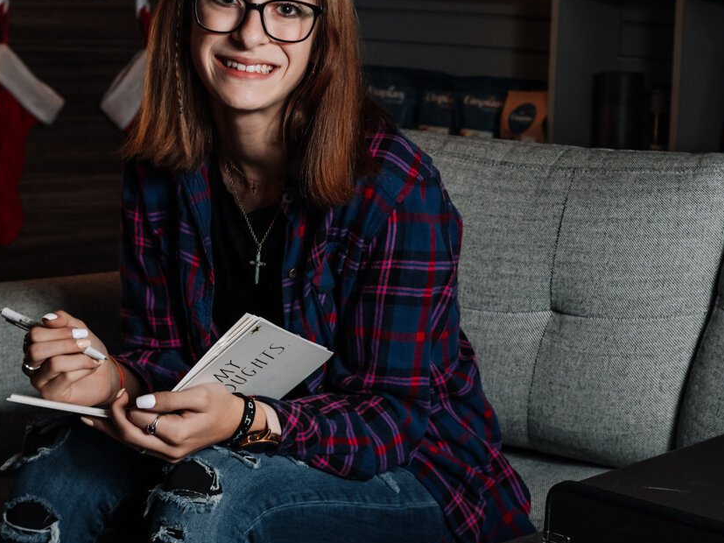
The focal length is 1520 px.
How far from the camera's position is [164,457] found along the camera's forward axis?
1693 millimetres

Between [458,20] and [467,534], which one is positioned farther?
[458,20]

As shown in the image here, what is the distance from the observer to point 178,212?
196 centimetres

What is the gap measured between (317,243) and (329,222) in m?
0.03

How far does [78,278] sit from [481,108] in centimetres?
205

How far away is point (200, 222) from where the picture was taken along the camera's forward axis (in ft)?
6.33

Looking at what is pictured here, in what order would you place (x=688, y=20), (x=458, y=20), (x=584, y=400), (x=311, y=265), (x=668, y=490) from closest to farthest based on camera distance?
(x=668, y=490) → (x=311, y=265) → (x=584, y=400) → (x=688, y=20) → (x=458, y=20)

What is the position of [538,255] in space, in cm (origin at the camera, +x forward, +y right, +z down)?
(223, 26, -2)

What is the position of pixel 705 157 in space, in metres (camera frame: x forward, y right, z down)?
(2.18, 0.50, -0.17)

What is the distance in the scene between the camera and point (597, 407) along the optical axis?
7.05ft

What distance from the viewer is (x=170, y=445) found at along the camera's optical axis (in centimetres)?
166

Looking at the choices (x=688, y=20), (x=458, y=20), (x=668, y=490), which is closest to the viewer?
(x=668, y=490)

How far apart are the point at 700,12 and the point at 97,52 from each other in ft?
5.74

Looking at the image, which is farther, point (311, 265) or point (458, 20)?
point (458, 20)

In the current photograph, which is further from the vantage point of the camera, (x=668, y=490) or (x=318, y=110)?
(x=318, y=110)

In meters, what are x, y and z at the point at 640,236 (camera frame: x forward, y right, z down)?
(2.15, 0.40, -0.05)

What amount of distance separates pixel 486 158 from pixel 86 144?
2342 millimetres

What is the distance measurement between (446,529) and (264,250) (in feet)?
1.35

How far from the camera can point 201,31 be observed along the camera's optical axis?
185cm

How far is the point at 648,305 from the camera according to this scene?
2143mm

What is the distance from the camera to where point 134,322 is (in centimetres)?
201

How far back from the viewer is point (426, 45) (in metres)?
4.64

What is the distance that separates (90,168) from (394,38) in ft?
3.36
